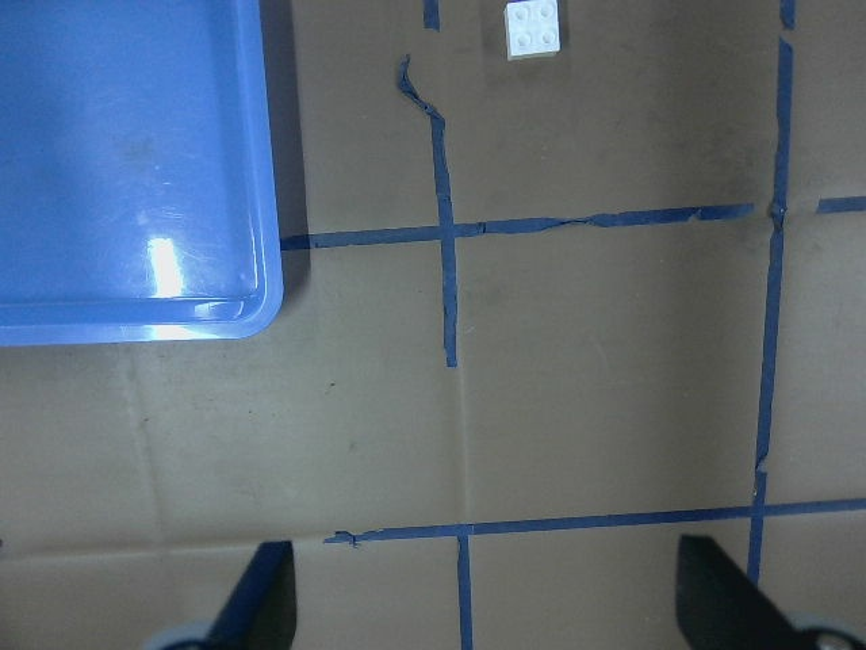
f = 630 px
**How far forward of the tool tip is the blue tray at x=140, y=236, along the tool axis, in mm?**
303 millimetres

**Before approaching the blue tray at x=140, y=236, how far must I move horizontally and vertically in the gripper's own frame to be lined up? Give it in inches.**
left: 8.9 inches, up: 3.5 inches

